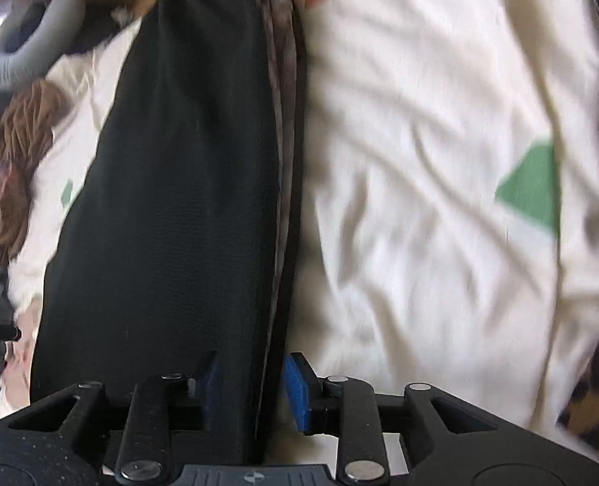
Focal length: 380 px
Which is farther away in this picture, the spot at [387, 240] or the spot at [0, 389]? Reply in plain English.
Looks like the spot at [0, 389].

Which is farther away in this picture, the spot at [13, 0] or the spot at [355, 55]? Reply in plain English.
Looks like the spot at [13, 0].

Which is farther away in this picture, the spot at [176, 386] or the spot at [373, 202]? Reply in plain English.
Looks like the spot at [373, 202].

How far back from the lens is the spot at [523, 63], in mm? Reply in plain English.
That's 151 mm.

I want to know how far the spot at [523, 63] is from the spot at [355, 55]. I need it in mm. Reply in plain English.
About 114 mm, straight-line.

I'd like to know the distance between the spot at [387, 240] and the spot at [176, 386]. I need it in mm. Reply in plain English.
Approximately 128 mm.

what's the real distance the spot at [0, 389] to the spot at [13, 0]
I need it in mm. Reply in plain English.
Somewhere around 877 mm.

